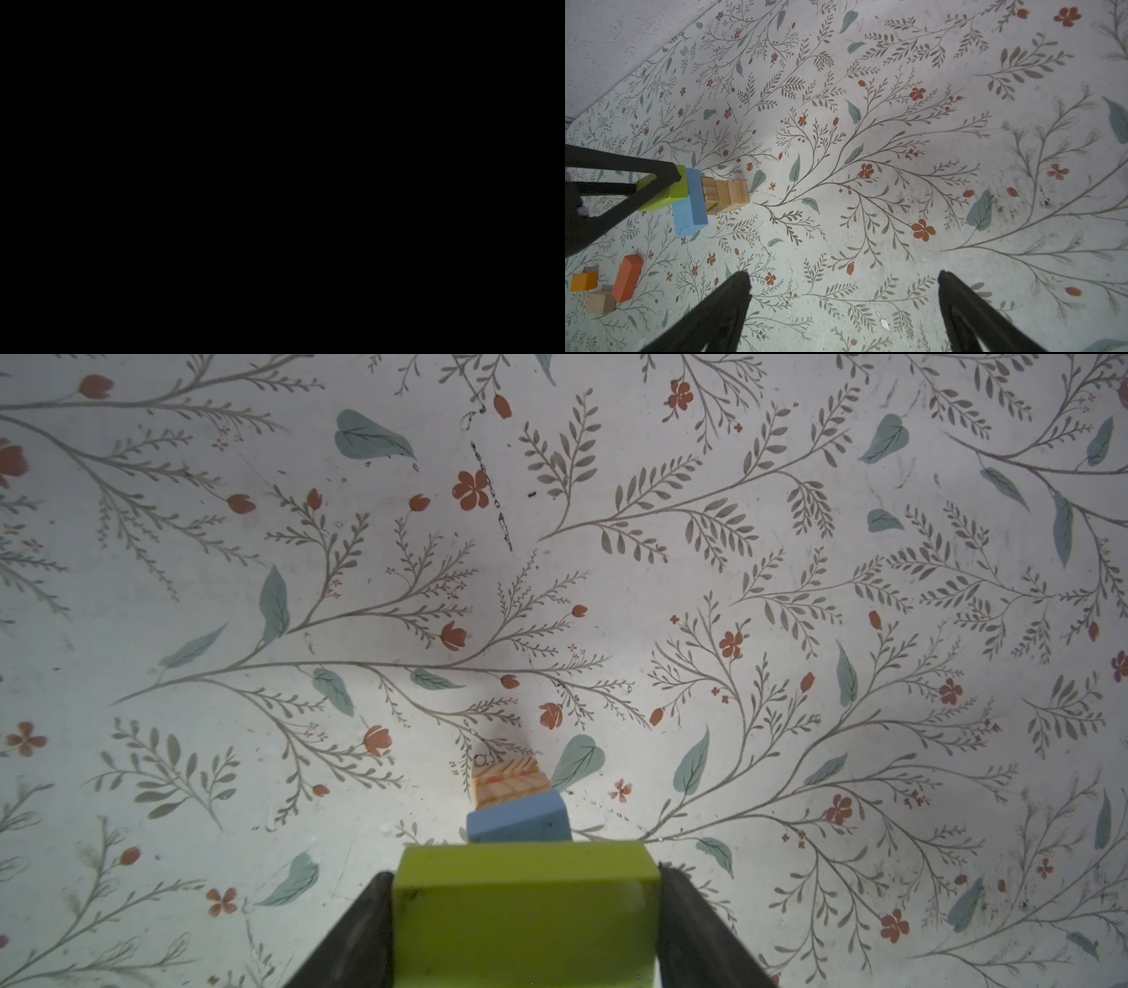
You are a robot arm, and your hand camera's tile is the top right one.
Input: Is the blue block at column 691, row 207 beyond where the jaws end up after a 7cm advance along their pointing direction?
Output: yes
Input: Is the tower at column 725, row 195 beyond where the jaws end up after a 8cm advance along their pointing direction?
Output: yes
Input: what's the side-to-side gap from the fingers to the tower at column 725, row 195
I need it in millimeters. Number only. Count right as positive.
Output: -137
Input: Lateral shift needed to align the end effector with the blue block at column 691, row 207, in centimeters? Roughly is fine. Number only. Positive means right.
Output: -15
